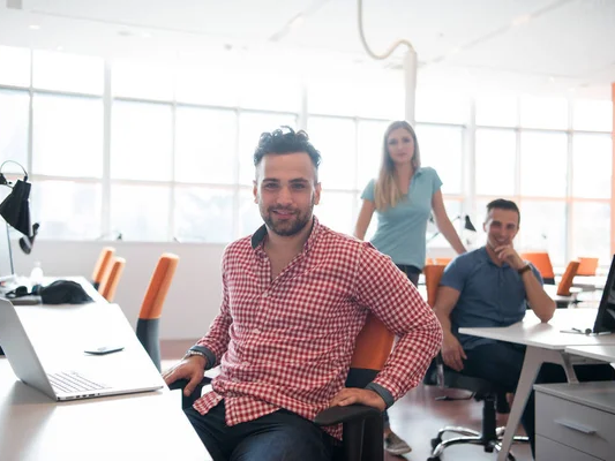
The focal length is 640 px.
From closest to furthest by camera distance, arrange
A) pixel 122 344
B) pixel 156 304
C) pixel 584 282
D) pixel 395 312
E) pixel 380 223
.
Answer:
pixel 395 312
pixel 122 344
pixel 156 304
pixel 380 223
pixel 584 282

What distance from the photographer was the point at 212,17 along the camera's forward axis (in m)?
6.65

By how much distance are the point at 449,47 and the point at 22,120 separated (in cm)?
546

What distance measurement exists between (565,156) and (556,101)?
93 centimetres

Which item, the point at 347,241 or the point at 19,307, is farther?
the point at 19,307

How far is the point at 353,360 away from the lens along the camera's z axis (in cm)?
171

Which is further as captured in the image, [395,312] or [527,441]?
[527,441]

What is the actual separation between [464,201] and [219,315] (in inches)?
351

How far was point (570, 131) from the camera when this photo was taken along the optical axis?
10832mm

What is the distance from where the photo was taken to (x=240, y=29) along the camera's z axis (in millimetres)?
7023

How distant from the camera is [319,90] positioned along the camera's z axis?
9.62 m

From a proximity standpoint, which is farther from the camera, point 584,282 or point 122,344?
point 584,282

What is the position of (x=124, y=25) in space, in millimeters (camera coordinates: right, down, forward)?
(-1974, -2204, 6888)

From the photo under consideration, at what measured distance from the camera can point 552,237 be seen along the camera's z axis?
10732mm

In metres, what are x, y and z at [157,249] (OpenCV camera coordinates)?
(-1.67, 0.21, 7.12)

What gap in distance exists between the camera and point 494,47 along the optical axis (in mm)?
7479

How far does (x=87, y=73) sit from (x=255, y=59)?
7.46 ft

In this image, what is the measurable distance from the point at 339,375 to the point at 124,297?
5.71 m

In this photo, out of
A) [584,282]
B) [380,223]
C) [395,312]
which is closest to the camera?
[395,312]

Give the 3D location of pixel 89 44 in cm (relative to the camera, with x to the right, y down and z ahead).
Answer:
(-257, -220, 755)

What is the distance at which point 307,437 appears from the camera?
1.48 meters

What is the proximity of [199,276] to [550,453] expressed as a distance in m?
5.40

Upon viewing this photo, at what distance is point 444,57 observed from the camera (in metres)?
7.89
